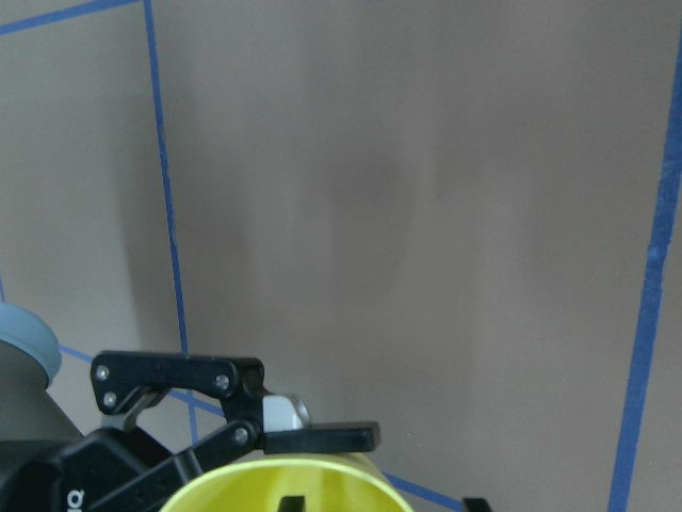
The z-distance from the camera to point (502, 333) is 324 mm.
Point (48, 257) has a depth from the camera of 628 mm.
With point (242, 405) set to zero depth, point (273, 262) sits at 233 mm.
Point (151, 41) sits 438 mm from the camera.
